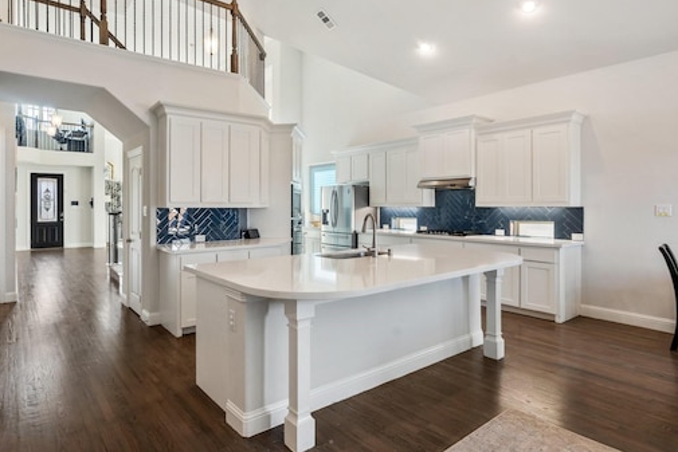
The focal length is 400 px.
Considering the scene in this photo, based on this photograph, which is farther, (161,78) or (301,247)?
(301,247)

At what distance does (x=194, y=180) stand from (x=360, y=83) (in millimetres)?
4689

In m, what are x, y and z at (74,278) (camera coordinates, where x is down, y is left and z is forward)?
(0.92, 4.69, 6.79)

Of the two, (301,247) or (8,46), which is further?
(301,247)

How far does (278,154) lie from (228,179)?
86 cm

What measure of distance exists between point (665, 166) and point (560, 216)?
113 centimetres

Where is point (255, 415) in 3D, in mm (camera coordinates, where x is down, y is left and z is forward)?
(1087, 488, 2346)

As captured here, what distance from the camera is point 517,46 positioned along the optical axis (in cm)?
460

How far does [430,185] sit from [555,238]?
66.8 inches

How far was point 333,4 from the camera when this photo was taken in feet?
14.7

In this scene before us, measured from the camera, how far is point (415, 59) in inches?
207

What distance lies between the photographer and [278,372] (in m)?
2.45

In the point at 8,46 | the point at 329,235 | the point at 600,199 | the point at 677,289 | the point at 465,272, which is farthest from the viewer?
the point at 329,235

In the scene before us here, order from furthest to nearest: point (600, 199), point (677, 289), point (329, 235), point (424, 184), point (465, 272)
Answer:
point (329, 235) > point (424, 184) > point (600, 199) > point (677, 289) > point (465, 272)

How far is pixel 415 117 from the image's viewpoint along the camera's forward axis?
6865 millimetres

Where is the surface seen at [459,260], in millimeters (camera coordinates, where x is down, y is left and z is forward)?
(255, -895, 3111)

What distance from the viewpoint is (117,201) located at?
33.4 ft

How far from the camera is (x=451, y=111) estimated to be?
625cm

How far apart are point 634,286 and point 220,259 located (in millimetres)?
4503

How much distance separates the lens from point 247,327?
7.40 ft

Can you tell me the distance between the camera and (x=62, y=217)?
1096cm

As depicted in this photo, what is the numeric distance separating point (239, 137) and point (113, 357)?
8.57ft

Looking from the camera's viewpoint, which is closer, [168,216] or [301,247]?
[168,216]
